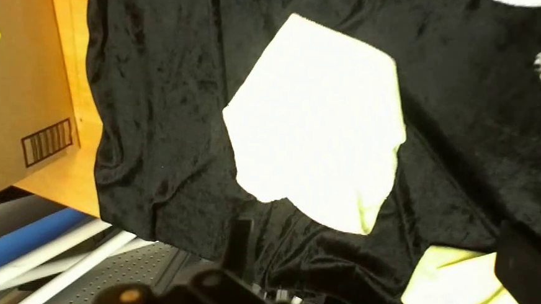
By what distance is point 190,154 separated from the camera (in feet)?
1.829

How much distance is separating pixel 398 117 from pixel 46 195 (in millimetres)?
521

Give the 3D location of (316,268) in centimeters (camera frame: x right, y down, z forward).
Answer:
(5.5, 14.1, 54.1)

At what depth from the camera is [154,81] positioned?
0.534 metres

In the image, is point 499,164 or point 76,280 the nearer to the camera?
point 499,164

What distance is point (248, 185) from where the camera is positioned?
0.537 metres

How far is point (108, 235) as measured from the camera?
118.6cm

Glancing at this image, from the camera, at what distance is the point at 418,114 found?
0.440m

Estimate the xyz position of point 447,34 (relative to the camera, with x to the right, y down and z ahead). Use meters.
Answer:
(0.158, -0.105, 0.405)

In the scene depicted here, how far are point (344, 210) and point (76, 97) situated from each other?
35.9 cm

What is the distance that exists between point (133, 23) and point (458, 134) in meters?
0.362

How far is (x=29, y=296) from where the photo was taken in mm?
1069

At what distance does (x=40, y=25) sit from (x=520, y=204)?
21.29 inches

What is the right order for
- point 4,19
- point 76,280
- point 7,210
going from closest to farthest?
1. point 4,19
2. point 7,210
3. point 76,280

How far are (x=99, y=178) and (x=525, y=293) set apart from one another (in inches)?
21.95

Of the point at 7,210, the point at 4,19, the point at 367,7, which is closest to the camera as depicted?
the point at 367,7

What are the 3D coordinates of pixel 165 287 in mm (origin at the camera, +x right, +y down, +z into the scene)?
(-263, 343, 1147)

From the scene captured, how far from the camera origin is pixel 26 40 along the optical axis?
50.9 centimetres

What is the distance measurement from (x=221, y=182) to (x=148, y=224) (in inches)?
5.62

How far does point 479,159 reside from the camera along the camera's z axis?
0.432 m

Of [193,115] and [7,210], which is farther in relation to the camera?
[7,210]

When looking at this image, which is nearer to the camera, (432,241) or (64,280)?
(432,241)

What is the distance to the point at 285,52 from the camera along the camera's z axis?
45.1 centimetres
